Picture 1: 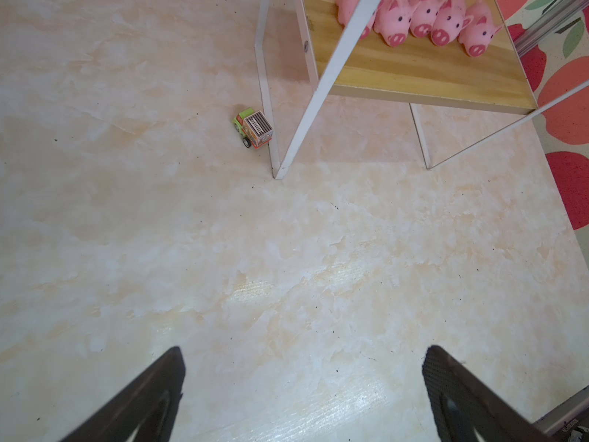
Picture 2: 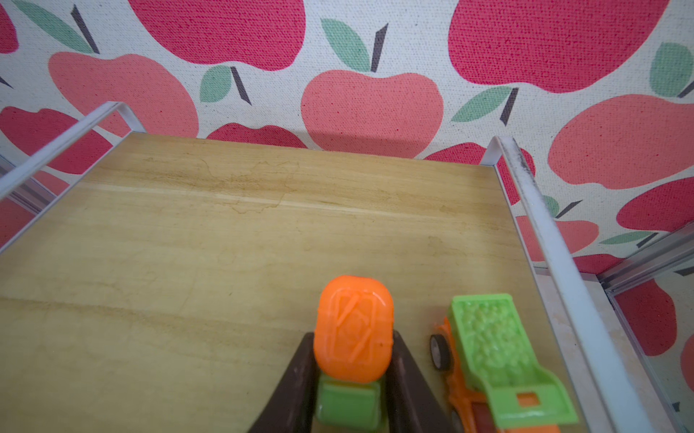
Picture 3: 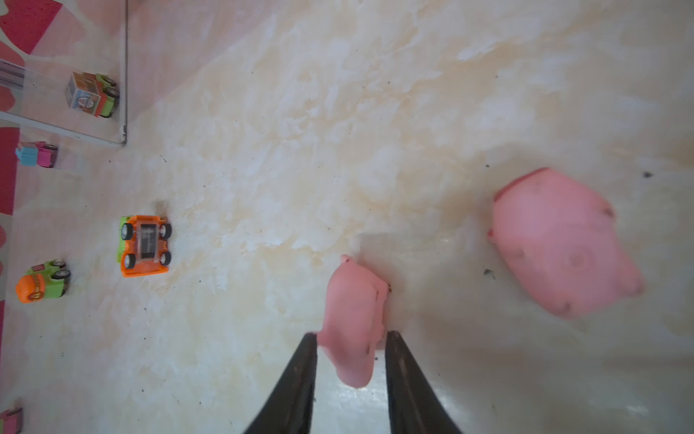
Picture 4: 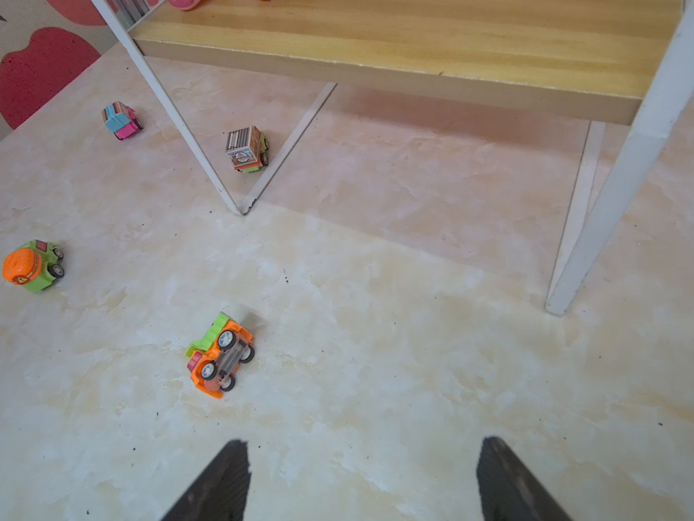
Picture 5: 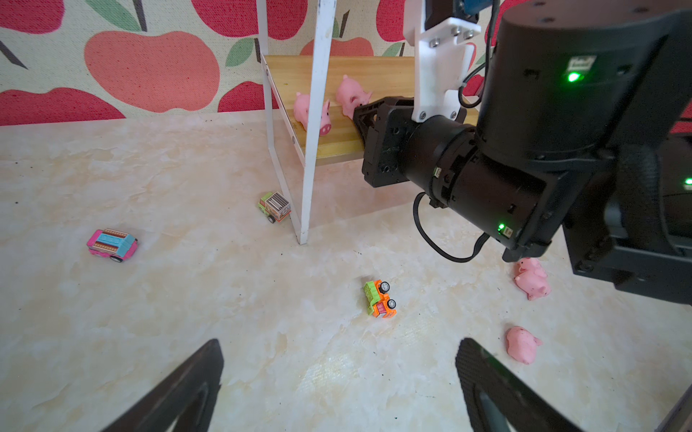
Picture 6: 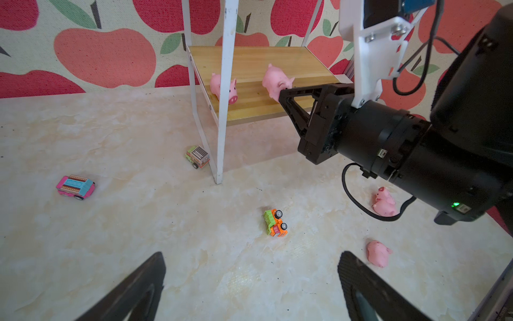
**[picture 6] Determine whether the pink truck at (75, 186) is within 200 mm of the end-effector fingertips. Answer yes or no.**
No

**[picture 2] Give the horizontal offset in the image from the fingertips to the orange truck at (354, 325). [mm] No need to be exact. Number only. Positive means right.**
2

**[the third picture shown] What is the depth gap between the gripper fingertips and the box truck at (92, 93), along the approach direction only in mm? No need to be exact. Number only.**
224

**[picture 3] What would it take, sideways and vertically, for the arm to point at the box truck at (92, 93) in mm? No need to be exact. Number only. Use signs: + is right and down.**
-275, -71

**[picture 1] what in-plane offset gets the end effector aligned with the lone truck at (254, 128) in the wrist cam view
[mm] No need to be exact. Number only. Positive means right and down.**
-58, -42

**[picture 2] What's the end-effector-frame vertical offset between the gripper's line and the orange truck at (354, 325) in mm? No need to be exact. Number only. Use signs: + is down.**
-22

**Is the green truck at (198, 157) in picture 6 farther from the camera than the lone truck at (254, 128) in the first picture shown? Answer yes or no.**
Yes

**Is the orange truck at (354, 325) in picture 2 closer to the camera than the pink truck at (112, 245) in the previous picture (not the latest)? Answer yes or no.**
Yes

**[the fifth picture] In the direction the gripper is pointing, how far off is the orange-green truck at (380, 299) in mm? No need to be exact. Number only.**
178

